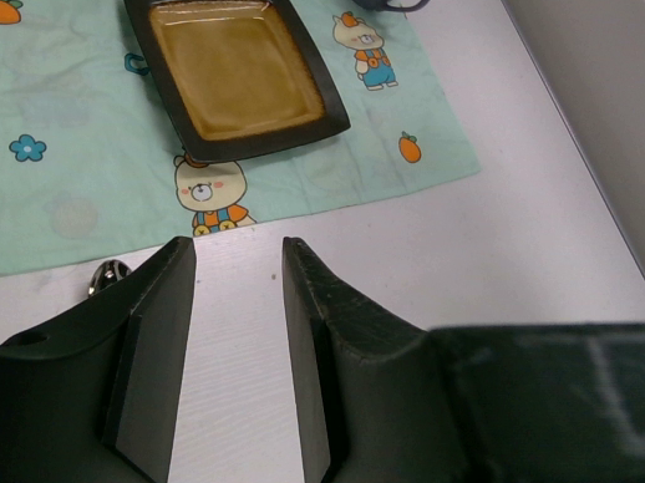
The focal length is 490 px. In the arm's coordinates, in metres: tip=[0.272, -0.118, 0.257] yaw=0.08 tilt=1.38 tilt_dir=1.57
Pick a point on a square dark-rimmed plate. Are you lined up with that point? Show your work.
Square dark-rimmed plate: pixel (239, 70)
Spot straight below the gripper: (111, 358)
Error right in the image ≈ 0.089 m
Error up in the image ≈ 0.288 m
Image right, in the arm's axes = (cos(yaw), sin(yaw)) = (cos(0.08), sin(0.08)) = (0.997, 0.080)
Image up, in the arm's axes = (-sin(yaw), cos(yaw)) = (-0.080, 0.997)
Move = error right × image right + error up × image up = 0.089 × (0.997, 0.080) + 0.288 × (-0.080, 0.997) = (0.066, 0.294) m
Goal = tip + move = (0.272, -0.118) + (0.066, 0.294) = (0.338, 0.176) m
Distance to move = √(0.066² + 0.294²) = 0.301 m
Lined up (within 0.02 m)? 0.301 ≥ 0.02, so no
